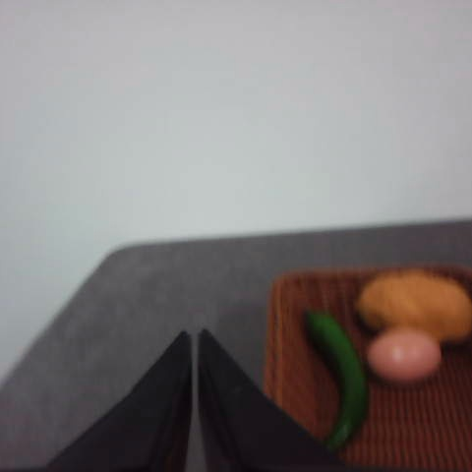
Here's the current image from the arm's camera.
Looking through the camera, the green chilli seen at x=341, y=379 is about 35.5 centimetres away.
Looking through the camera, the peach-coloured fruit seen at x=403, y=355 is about 35.4 centimetres away.
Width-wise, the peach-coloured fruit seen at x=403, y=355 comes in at 3.9 centimetres.
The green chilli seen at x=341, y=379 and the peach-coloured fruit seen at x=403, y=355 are 5.2 centimetres apart.
